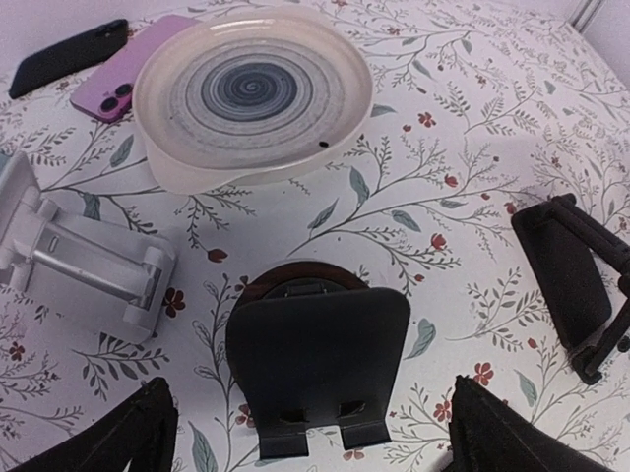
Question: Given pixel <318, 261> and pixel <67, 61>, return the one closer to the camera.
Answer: Pixel <318, 261>

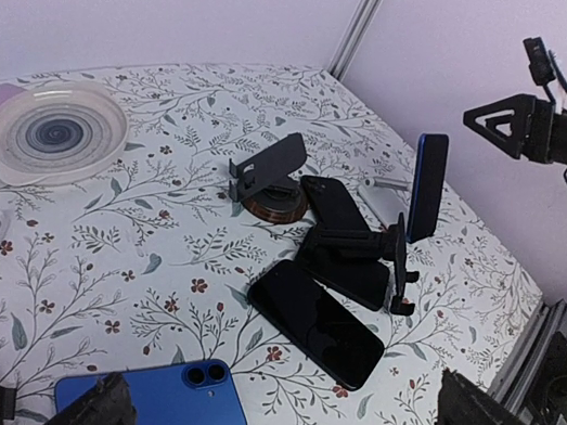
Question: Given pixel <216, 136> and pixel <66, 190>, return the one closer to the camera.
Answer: Pixel <66, 190>

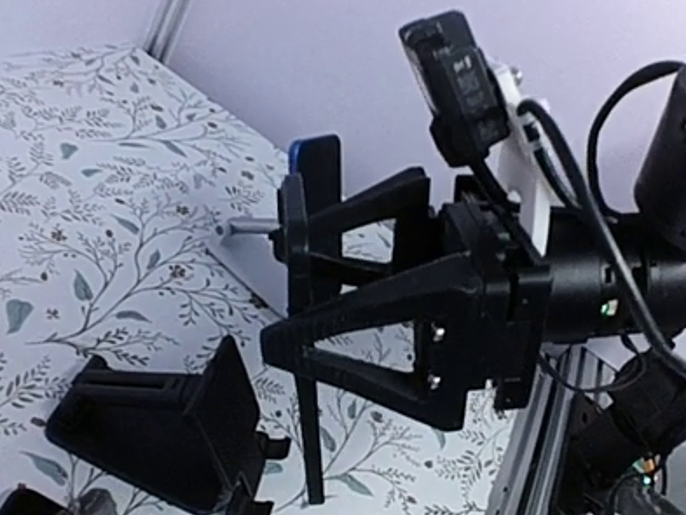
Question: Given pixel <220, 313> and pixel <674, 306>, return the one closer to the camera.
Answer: Pixel <674, 306>

